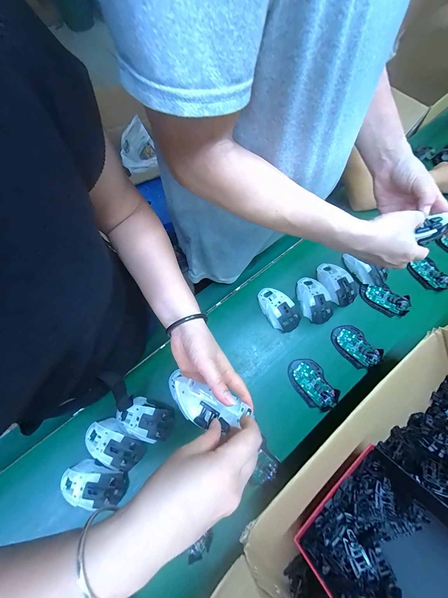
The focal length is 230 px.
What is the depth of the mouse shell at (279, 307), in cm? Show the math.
Edges: (264, 288), (292, 330)
Real size: about 11.9 cm
Apparent size = sqrt((292 - 264)^2 + (330 - 288)^2) = 50 px
Distance = focal length * real size / apparent size = 230 * 11.9 / 50 = 54.7 cm
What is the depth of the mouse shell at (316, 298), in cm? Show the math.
Edges: (305, 277), (322, 324)
Real size: about 11.8 cm
Apparent size = sqrt((322 - 305)^2 + (324 - 277)^2) = 50 px
Distance = focal length * real size / apparent size = 230 * 11.8 / 50 = 54.3 cm
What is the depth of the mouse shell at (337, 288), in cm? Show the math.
Edges: (322, 263), (350, 304)
Real size: about 12.0 cm
Apparent size = sqrt((350 - 322)^2 + (304 - 263)^2) = 50 px
Distance = focal length * real size / apparent size = 230 * 12.0 / 50 = 55.2 cm
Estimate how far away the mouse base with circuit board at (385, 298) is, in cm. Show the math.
Edges: (359, 290), (409, 310)
Real size: about 13.3 cm
Apparent size = sqrt((409 - 359)^2 + (310 - 290)^2) = 54 px
Distance = focal length * real size / apparent size = 230 * 13.3 / 54 = 56.6 cm
